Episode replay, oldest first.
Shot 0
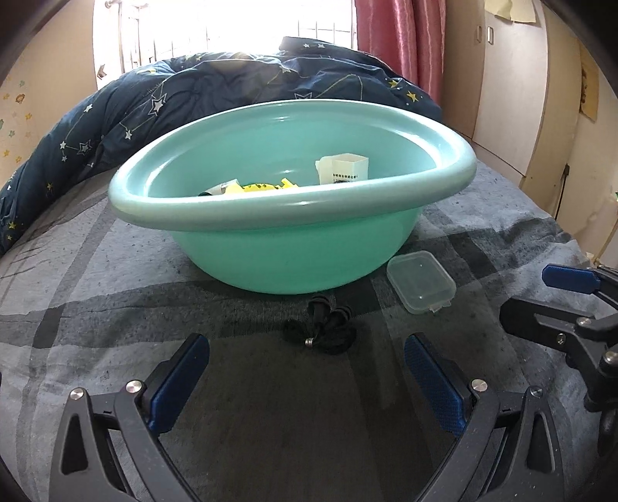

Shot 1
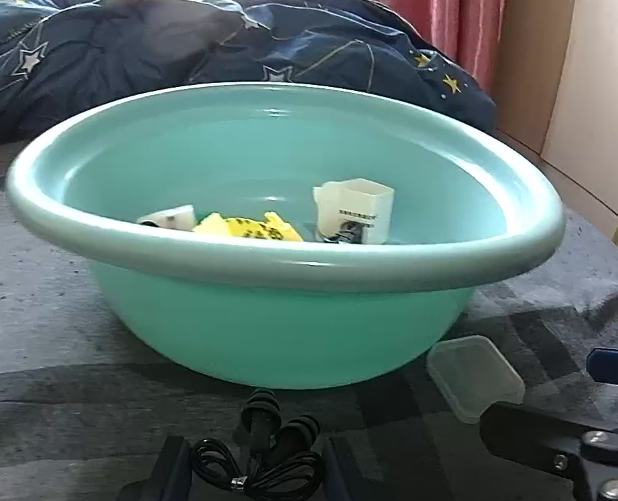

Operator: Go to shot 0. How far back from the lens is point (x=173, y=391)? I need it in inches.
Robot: approximately 3 inches
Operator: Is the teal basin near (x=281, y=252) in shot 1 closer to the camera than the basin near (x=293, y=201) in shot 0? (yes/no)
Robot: no
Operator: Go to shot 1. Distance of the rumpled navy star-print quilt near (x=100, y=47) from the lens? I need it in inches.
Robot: approximately 19 inches
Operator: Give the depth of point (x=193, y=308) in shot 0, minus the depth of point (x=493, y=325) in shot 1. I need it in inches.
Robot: -3 inches
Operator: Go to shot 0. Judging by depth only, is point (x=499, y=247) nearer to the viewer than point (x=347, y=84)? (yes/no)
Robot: yes
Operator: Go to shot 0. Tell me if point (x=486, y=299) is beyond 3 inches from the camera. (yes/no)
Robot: yes
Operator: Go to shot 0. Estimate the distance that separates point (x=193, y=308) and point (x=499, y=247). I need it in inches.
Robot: approximately 11 inches
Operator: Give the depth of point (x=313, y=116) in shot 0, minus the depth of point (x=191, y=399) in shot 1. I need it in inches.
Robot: 4 inches
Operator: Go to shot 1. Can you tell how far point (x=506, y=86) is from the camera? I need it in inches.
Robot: approximately 47 inches
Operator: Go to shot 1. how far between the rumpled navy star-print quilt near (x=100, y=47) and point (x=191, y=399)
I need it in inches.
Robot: approximately 21 inches
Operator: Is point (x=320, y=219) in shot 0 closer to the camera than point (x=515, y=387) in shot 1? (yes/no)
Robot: yes
